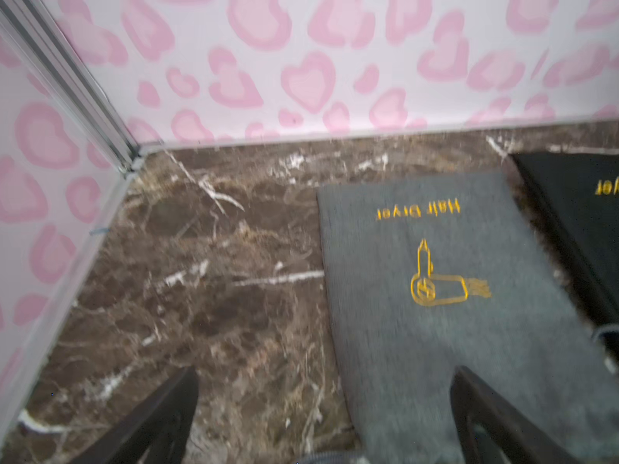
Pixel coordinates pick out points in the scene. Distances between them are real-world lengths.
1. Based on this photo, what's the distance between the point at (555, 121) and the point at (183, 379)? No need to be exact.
Straight-line distance, the point at (555, 121) to the point at (183, 379): 0.51 m.
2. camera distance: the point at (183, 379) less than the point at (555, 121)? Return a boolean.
True
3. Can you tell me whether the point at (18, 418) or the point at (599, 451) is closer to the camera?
In the depth comparison of the point at (18, 418) and the point at (599, 451), the closer one is the point at (599, 451).
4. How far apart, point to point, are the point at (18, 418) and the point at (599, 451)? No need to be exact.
The distance from the point at (18, 418) to the point at (599, 451) is 0.42 m.
